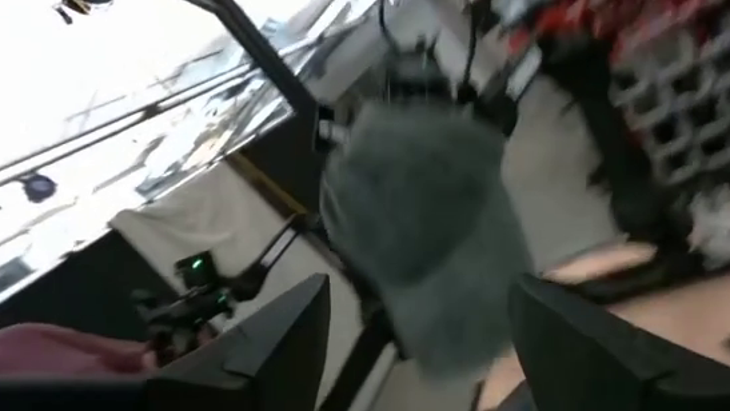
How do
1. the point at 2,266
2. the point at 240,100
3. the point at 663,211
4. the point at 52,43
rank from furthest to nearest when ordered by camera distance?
the point at 240,100
the point at 2,266
the point at 52,43
the point at 663,211

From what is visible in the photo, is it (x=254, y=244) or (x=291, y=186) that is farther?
(x=291, y=186)

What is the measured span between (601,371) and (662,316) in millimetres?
720

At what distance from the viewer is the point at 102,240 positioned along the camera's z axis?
82.12 inches

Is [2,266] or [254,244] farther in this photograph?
[2,266]

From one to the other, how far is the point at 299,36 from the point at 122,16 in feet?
6.69

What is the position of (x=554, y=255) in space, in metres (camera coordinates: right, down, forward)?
(1.145, 0.303, 2.573)

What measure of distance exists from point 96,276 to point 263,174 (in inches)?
47.41

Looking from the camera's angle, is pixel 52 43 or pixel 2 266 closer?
pixel 52 43

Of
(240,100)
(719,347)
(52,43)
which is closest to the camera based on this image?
(719,347)

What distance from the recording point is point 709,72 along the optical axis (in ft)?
5.93

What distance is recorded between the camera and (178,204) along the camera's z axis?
2398mm

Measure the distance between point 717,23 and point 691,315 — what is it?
1.74 metres

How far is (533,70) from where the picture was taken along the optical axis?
565 mm

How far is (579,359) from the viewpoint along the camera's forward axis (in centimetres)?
7.2

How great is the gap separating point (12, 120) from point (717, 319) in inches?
167.20

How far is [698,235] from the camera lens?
0.66m

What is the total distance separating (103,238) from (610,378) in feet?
7.93

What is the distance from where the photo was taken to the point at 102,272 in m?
2.02

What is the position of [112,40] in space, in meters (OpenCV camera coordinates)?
(-1.946, -1.272, 3.384)

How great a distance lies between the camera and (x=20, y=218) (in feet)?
13.35

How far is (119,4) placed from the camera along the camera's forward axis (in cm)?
313.3

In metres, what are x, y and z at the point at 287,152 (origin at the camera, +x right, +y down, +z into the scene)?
(-0.559, -0.380, 3.156)
